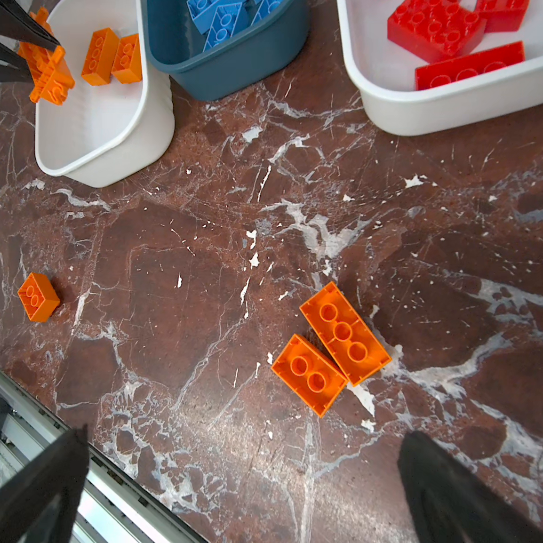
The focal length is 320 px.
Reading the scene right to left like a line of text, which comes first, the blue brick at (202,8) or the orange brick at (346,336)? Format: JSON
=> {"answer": "the orange brick"}
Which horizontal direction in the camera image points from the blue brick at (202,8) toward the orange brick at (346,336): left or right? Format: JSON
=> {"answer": "right"}
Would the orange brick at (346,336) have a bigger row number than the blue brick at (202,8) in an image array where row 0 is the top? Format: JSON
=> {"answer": "yes"}
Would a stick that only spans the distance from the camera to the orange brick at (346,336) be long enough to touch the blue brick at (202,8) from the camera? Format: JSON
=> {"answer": "no"}
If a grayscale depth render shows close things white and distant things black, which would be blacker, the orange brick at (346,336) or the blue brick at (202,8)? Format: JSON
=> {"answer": "the blue brick"}
